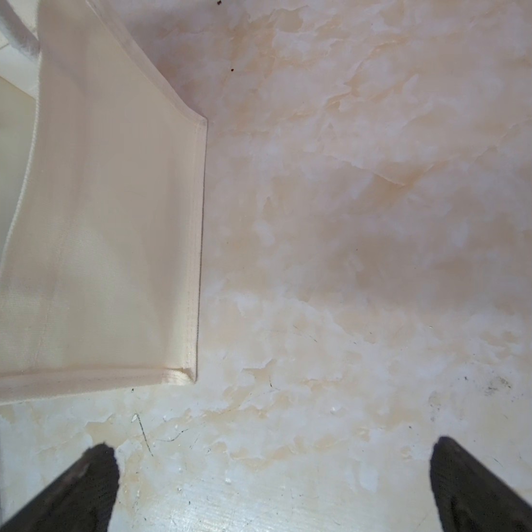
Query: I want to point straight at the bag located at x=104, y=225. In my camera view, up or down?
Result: up
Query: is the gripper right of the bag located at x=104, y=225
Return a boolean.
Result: True
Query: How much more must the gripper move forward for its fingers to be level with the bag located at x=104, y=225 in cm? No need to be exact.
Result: 13
